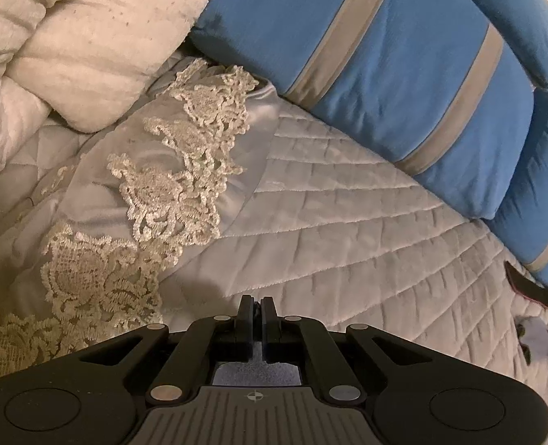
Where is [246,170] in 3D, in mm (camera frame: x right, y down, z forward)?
(-25, -47, 274)

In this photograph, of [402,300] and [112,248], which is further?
[402,300]

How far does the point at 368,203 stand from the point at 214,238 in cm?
20.3

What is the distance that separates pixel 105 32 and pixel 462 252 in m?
0.488

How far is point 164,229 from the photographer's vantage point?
7.31 inches

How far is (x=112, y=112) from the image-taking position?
239 millimetres

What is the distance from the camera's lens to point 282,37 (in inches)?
12.84

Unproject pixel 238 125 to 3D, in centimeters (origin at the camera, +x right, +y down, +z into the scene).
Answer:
(-3.7, -10.2, 30.6)

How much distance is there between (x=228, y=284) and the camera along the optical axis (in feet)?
0.635

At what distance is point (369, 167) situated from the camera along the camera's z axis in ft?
1.294

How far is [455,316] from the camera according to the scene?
10.98 inches

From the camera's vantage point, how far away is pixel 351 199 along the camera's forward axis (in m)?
0.329

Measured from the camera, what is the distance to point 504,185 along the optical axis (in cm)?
41.7

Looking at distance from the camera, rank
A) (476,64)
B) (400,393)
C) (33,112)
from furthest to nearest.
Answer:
(476,64) → (33,112) → (400,393)

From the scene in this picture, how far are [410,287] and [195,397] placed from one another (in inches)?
10.58

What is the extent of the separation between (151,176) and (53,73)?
12.6 centimetres

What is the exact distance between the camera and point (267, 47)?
1.097 ft

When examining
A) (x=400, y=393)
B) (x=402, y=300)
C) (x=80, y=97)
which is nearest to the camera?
(x=400, y=393)

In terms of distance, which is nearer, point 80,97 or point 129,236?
point 129,236

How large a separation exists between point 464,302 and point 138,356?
35.8cm

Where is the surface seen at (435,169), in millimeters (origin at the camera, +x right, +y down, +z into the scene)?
(253, -83, 420)

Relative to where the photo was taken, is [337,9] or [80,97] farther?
[337,9]

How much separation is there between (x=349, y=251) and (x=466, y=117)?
11.94 inches
